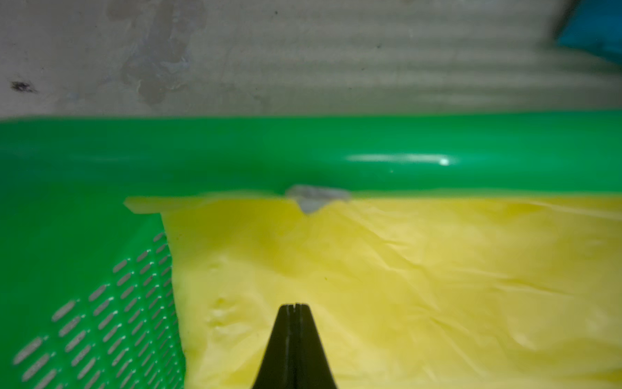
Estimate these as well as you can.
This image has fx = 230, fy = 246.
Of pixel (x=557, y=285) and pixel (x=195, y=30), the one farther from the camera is pixel (x=557, y=285).
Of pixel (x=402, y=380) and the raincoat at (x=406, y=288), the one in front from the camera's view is the raincoat at (x=406, y=288).
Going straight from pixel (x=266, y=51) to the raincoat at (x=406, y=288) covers 0.146 metres.
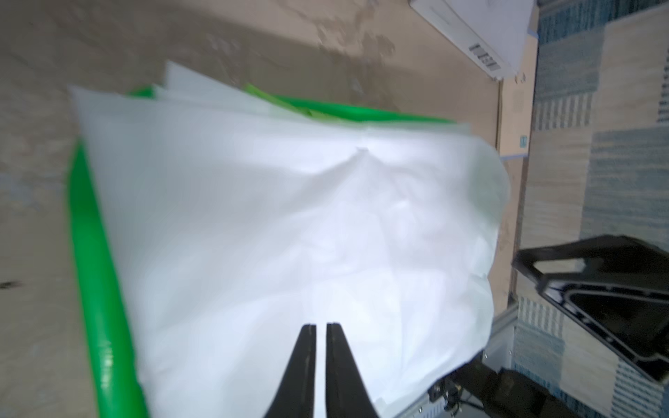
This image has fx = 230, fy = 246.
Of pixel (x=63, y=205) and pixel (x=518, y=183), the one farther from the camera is pixel (x=518, y=183).
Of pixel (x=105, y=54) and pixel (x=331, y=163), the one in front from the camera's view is pixel (x=331, y=163).
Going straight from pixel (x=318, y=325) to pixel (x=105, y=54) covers 0.251 metres.
